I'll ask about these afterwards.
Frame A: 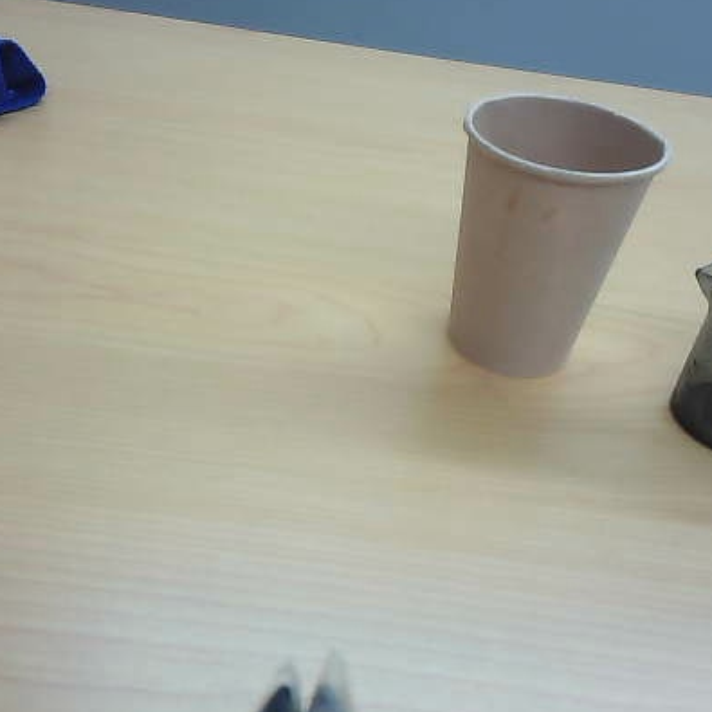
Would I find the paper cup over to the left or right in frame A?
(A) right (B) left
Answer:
(A) right
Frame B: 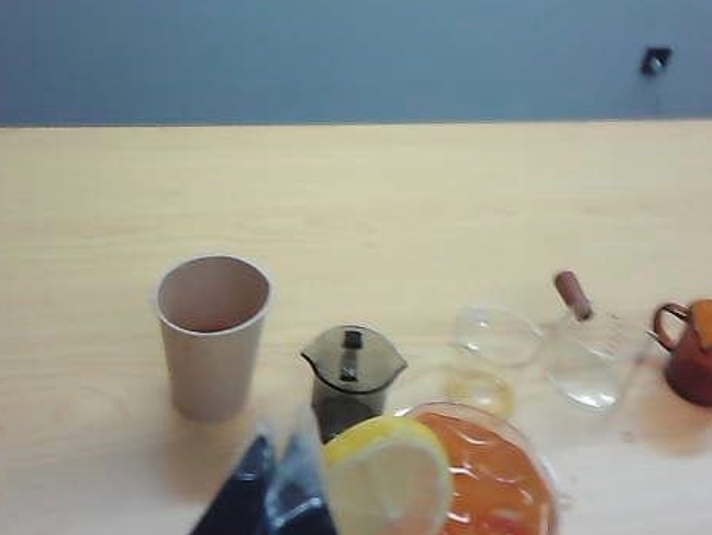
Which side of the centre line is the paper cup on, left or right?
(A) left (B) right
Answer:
(A) left
